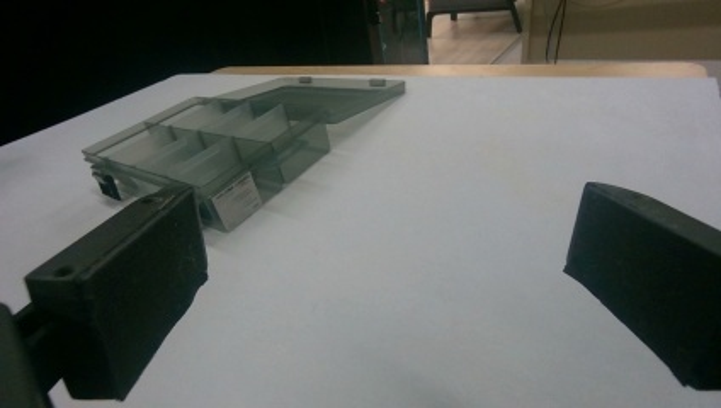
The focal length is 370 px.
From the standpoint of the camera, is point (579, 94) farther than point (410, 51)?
No

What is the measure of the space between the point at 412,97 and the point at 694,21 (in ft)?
3.706

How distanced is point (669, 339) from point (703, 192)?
0.195 m

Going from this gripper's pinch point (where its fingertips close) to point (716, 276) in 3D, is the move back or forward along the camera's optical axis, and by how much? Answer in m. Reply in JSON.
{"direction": "back", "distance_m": 0.053}

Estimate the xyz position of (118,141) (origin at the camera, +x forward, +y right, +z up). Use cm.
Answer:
(36.2, -23.8, 6.1)

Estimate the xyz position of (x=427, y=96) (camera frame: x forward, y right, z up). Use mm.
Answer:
(401, 74, 117)

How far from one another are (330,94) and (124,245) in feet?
1.308

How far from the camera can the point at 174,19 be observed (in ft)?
3.007

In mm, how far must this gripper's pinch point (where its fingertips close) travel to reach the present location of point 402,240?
113

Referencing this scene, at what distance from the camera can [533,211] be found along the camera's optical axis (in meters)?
0.221

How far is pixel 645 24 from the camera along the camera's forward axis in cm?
108.7

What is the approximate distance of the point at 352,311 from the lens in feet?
0.612

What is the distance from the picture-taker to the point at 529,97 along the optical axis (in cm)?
34.9

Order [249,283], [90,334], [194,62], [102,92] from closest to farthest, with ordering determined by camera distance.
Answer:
[90,334], [249,283], [102,92], [194,62]

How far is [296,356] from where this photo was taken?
6.74 inches

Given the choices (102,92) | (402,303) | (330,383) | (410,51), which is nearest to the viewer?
(330,383)

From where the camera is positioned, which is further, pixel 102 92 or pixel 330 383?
pixel 102 92

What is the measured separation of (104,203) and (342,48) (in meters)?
1.421

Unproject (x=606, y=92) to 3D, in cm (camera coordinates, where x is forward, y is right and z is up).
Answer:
(32.7, 22.0, 9.9)

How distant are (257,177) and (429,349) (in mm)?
173

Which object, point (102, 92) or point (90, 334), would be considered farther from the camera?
point (102, 92)

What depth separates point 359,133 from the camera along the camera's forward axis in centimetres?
35.8

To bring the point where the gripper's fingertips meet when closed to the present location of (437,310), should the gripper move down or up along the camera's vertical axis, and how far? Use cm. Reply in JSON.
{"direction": "down", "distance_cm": 4.5}

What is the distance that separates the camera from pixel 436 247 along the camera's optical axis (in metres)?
0.213

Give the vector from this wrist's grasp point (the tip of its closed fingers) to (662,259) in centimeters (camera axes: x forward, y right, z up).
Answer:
(-4.4, 4.8, -0.4)

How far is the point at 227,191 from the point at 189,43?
892 millimetres

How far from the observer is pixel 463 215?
9.12 inches
